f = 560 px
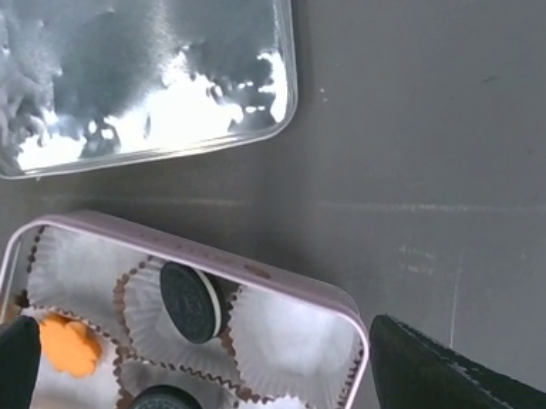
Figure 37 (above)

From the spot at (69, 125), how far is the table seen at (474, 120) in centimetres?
Roughly 21.9 centimeters.
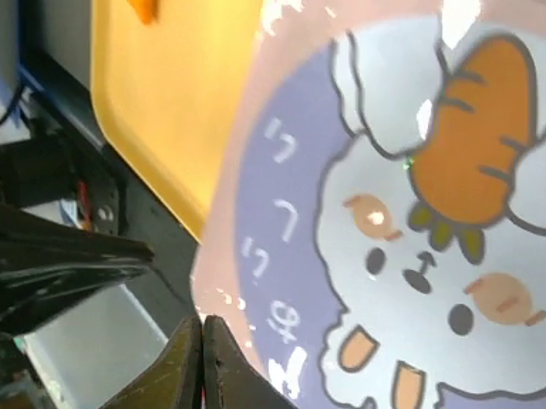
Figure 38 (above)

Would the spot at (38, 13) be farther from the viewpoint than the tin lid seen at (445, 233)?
Yes
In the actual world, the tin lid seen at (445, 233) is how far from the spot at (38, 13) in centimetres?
It's about 46.7 centimeters.
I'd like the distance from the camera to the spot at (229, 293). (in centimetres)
Its depth is about 24.1 centimeters.
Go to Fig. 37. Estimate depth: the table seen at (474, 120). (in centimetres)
Approximately 30.0 centimeters.
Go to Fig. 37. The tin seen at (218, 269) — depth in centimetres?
Approximately 26.0 centimeters.
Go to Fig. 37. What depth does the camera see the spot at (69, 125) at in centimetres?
Around 31.3 centimeters.
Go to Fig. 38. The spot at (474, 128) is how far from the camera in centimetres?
The depth is 14.6 centimeters.
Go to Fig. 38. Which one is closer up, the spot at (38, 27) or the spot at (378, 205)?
The spot at (378, 205).
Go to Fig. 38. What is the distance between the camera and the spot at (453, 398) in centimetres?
Depth: 16.5 centimeters.
